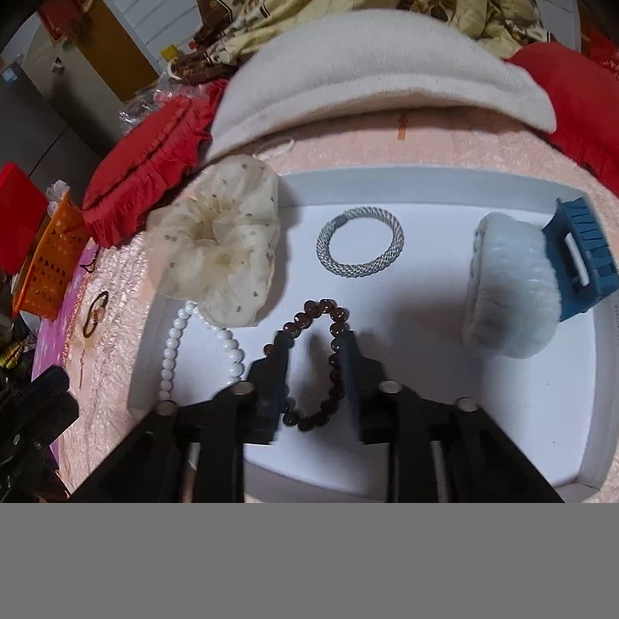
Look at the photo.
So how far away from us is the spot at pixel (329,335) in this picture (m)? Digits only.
0.146
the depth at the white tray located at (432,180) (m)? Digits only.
0.158
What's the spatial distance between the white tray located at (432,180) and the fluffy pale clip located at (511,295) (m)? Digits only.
0.097
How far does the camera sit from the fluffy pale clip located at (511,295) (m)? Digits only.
0.091
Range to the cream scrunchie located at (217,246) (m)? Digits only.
0.177
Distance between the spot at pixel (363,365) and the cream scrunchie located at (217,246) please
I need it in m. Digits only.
0.132
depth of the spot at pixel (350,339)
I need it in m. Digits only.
0.110
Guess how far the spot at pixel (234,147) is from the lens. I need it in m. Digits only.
0.268
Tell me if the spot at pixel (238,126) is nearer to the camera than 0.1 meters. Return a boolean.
False
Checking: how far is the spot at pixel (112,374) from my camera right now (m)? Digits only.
0.195
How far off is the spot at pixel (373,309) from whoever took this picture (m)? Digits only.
0.147
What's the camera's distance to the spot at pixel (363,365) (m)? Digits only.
0.090
